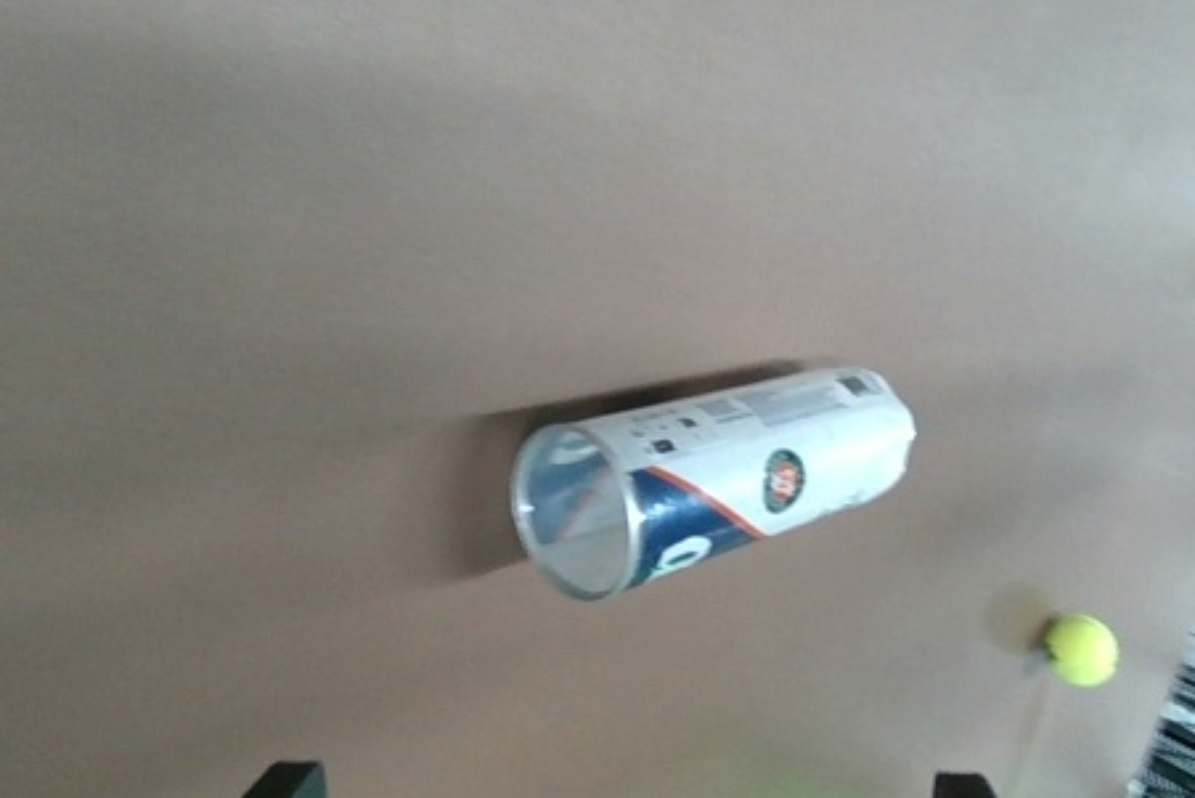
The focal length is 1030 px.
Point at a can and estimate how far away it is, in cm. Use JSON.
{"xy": [623, 497], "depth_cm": 39.9}
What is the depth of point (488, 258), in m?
0.39
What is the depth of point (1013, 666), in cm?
97.5
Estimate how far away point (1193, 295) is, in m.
0.99
